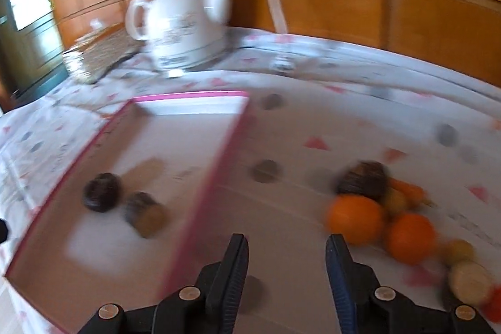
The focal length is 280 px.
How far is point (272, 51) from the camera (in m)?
0.47
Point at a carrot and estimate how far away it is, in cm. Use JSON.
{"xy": [411, 189], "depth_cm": 22.0}
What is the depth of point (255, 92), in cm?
35.1
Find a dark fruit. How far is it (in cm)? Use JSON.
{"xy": [361, 179], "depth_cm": 21.1}
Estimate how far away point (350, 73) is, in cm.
39.2
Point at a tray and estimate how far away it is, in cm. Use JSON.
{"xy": [217, 165], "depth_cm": 23.0}
